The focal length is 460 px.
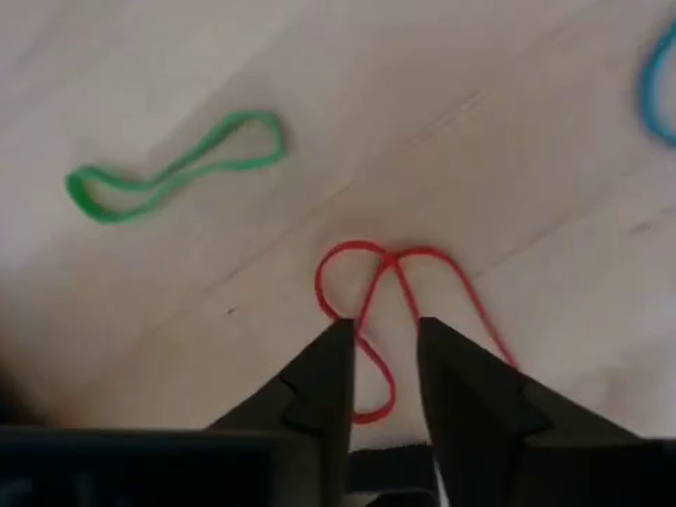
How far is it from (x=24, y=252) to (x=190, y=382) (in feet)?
0.25

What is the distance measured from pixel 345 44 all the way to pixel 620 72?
72mm

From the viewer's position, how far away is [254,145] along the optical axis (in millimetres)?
139

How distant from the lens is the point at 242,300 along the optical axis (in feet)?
0.51

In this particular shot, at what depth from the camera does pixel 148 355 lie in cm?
16.8

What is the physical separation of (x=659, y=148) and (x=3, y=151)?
0.660ft

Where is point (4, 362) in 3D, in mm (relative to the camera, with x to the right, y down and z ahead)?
(-134, 44, 179)

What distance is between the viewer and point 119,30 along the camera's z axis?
0.437 feet

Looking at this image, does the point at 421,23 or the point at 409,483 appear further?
the point at 409,483

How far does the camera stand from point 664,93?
4.71 inches

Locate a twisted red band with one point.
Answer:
(390, 259)

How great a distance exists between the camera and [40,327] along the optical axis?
0.17m

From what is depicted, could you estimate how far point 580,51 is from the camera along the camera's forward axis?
119 millimetres

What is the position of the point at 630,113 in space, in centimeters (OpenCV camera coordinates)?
(7.8, -3.7, 12.2)

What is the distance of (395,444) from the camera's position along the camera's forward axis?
0.543 ft

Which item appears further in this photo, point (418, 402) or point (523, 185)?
point (418, 402)

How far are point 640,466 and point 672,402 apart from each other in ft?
0.46

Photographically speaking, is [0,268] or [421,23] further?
[0,268]
